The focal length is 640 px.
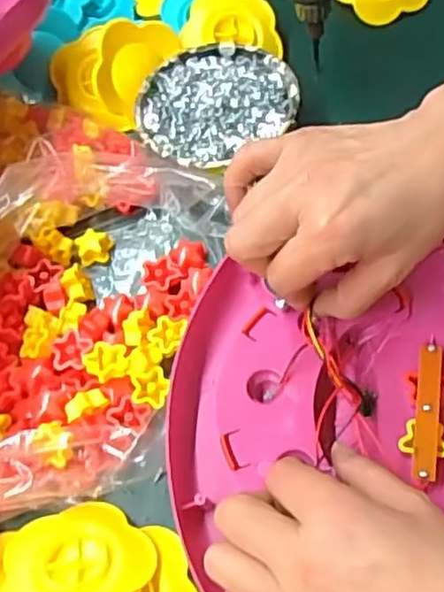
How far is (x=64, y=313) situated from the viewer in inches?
16.68

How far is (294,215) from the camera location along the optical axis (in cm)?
31.7

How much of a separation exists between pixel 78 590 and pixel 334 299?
0.669 feet

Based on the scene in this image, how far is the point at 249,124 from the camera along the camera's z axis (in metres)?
0.465

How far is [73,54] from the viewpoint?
1.725ft

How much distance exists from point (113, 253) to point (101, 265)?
1.2 centimetres

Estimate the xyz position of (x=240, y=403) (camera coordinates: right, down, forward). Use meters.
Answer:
(0.011, 0.063, 0.363)

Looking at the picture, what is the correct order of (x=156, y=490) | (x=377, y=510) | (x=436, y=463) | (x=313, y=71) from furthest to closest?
(x=313, y=71) → (x=156, y=490) → (x=436, y=463) → (x=377, y=510)

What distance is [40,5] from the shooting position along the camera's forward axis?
453 mm

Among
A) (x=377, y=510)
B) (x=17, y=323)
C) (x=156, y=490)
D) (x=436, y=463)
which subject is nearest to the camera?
(x=377, y=510)

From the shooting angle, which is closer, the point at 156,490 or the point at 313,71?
the point at 156,490

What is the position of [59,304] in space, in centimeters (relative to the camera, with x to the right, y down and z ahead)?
(-10.6, 0.8, 43.2)

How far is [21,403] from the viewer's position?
1.325 ft

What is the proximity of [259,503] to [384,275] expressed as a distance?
133 millimetres

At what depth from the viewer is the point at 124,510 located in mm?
373

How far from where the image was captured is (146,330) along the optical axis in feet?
1.376

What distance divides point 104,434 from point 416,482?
18.1 centimetres

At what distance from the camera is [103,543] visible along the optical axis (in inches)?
13.75

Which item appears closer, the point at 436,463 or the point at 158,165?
the point at 436,463

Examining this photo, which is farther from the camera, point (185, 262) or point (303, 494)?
point (185, 262)

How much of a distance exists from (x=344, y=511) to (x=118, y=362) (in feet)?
0.605

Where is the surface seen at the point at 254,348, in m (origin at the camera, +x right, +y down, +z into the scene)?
(0.020, 0.032, 0.379)

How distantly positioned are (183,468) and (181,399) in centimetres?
3.9
